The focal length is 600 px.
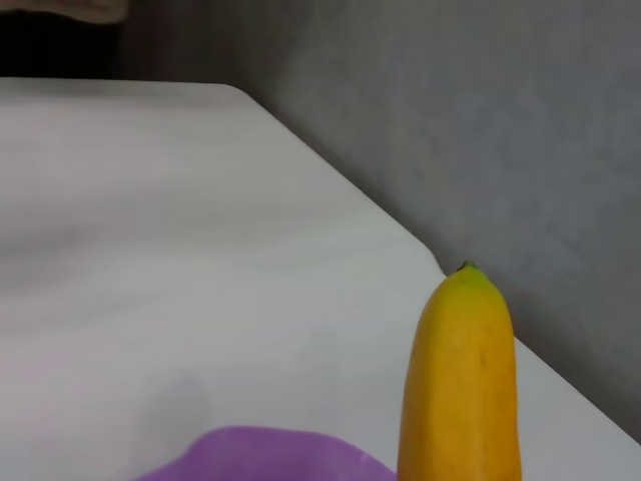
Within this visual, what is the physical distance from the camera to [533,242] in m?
0.667

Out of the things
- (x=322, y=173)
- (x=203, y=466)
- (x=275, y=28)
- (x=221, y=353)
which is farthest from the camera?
(x=275, y=28)

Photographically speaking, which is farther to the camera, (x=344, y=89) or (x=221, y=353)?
(x=344, y=89)

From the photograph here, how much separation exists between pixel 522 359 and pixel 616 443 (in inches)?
4.30

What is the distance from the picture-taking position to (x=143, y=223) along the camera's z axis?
0.556 m

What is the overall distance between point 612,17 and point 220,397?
48.6 cm

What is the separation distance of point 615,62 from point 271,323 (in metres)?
0.401

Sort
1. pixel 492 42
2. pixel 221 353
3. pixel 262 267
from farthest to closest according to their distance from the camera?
pixel 492 42, pixel 262 267, pixel 221 353

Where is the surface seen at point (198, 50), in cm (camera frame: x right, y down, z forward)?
(-22.2, -33.1, 105.6)

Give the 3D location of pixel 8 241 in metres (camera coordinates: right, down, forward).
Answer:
(-0.246, -0.001, 0.474)

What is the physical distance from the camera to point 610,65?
1.898ft

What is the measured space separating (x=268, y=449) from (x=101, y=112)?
0.492 m

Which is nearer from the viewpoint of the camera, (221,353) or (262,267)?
(221,353)

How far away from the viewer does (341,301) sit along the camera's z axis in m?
0.575

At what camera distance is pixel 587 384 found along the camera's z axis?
0.656m

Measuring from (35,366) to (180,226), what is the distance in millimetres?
209

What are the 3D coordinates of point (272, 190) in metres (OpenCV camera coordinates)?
(-0.063, -0.059, 0.699)

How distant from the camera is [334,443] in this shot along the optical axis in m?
0.366

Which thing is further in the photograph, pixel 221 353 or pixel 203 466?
pixel 221 353

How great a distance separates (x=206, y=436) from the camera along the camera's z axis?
337 millimetres

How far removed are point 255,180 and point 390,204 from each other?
19.4 cm

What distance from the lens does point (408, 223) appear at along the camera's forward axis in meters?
0.783

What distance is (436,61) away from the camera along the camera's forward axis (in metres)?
0.707
